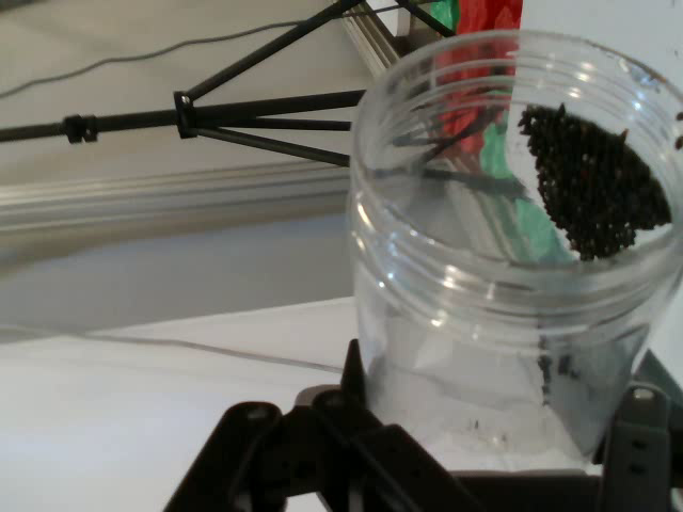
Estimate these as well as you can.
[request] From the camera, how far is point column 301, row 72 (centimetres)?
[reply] Approx. 177.5 cm.
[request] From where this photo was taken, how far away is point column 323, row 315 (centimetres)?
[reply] Approx. 91.8 cm.
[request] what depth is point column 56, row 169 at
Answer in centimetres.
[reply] Approx. 138.3 cm.
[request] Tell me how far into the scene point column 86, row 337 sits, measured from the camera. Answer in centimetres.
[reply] Approx. 86.3 cm.
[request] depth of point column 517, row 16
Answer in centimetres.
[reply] Approx. 87.6 cm.
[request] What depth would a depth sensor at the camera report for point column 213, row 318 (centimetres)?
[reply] Approx. 90.9 cm.
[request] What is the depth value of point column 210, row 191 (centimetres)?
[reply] Approx. 111.0 cm.
